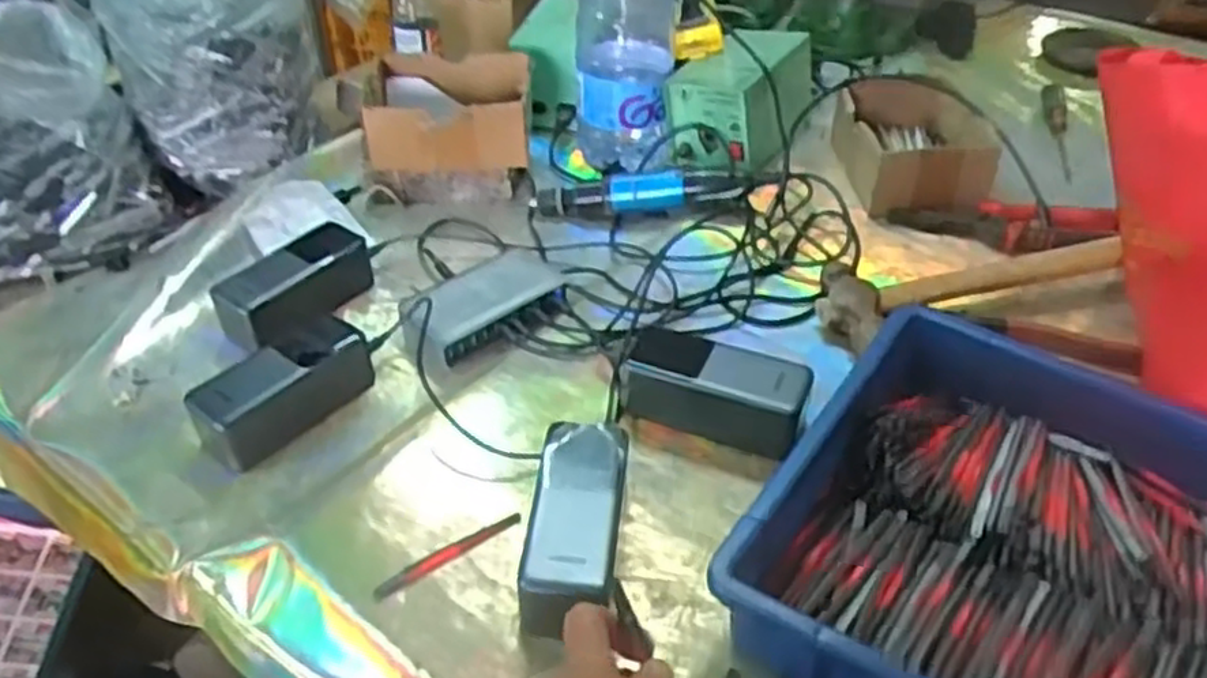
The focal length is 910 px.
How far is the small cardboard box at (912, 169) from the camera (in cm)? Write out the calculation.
Edges: (831, 146), (1002, 147)
True size across the line of sight ≈ 16.8 cm
Apparent size = √((1002 - 831)² + (147 - 146)²) = 171 px
Distance from the camera = focal length × true size / apparent size = 910 × 16.8 / 171 = 89.4 cm
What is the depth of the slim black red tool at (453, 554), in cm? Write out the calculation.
Edges: (373, 596), (519, 514)
True size across the line of sight ≈ 10.6 cm
Apparent size = √((519 - 373)² + (596 - 514)²) = 167 px
Distance from the camera = focal length × true size / apparent size = 910 × 10.6 / 167 = 57.8 cm
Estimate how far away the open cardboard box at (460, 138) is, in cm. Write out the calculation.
Edges: (362, 126), (529, 126)
True size across the line of sight ≈ 16.8 cm
Apparent size = 529 - 362 = 167 px
Distance from the camera = focal length × true size / apparent size = 910 × 16.8 / 167 = 91.5 cm
